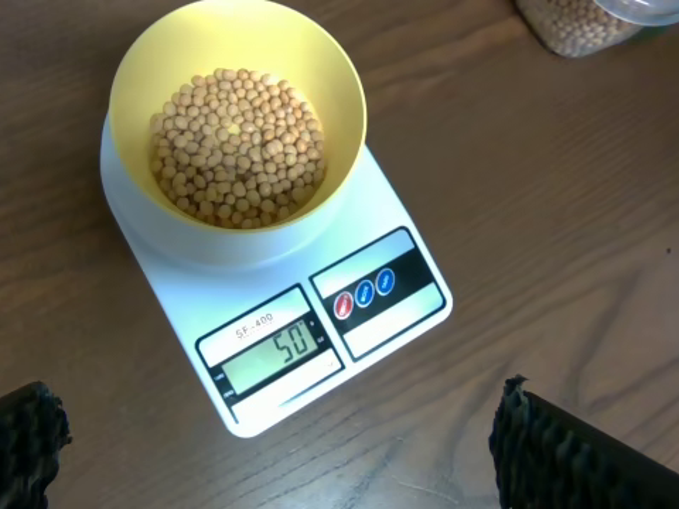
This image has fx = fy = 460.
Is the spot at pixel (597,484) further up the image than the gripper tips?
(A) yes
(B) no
(B)
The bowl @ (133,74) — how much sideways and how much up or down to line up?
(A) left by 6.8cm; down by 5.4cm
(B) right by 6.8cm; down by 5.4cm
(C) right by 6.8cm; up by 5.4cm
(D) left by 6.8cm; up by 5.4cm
(D)
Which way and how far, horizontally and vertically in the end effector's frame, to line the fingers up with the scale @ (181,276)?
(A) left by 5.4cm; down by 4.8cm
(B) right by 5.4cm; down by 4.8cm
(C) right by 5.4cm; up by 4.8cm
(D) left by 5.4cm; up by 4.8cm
(A)
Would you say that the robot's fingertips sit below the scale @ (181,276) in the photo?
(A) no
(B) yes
(B)
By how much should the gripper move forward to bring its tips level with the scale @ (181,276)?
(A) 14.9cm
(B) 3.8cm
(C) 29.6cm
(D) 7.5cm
(A)
